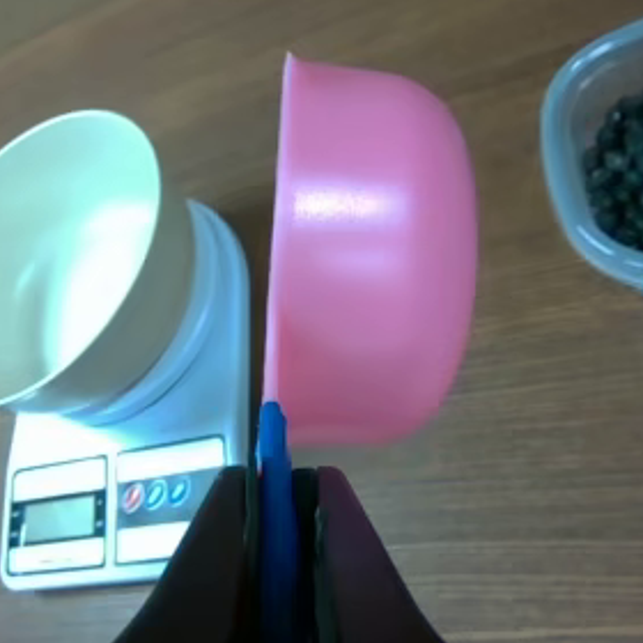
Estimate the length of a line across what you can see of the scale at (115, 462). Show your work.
Physical size ≈ 19.7 cm
Opposite edges: (11, 589), (248, 299)
Size in the image = sqrt((248 - 11)^2 + (589 - 299)^2) = 375 px
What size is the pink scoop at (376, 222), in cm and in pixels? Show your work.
Physical size ≈ 5.6 cm
Opposite edges: (363, 441), (385, 74)
Size in the image = sqrt((385 - 363)^2 + (441 - 74)^2) = 368 px
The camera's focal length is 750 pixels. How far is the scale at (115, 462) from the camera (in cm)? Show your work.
Distance = focal length * physical size / size in the image = 750 * 19.7 / 375 = 39.4 cm
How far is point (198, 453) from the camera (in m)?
0.37
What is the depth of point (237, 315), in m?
0.40
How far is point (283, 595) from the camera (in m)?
0.08
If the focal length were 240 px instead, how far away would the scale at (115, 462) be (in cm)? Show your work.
Distance = focal length * physical size / size in the image = 240 * 19.7 / 375 = 12.6 cm
